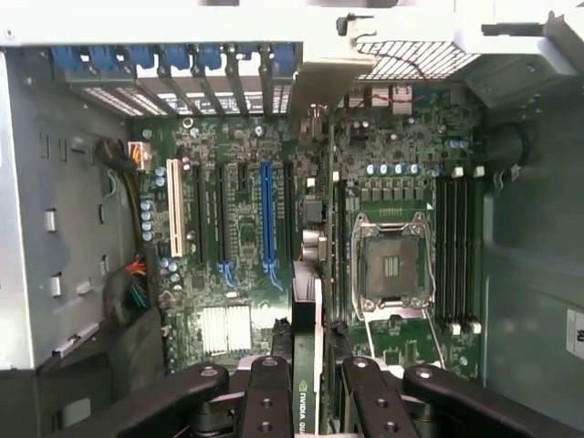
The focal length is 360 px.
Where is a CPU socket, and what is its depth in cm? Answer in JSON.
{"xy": [392, 276], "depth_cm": 34.2}
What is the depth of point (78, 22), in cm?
17.2
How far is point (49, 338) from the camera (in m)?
0.202
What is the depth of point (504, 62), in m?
0.232
